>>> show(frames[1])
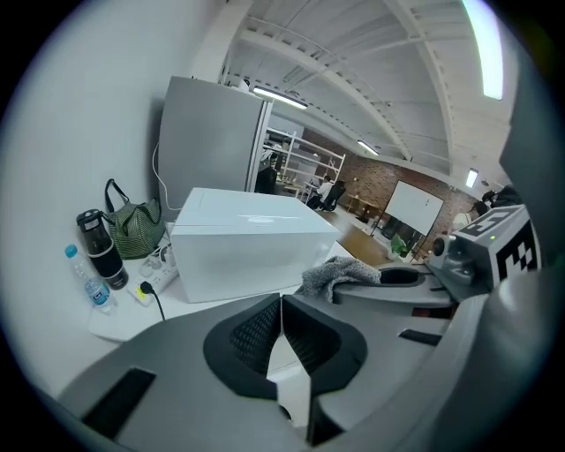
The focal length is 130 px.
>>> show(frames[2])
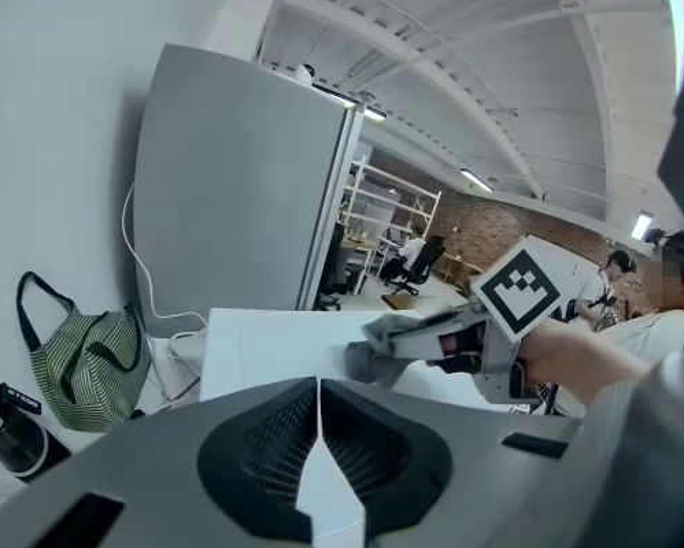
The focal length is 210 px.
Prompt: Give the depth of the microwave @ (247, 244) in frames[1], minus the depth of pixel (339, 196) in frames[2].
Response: -0.34 metres

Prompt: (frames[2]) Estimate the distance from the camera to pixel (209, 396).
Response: Approximately 0.15 metres

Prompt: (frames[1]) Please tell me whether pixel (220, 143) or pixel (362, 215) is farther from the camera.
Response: Pixel (362, 215)

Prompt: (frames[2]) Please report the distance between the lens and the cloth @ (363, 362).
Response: Approximately 0.25 metres

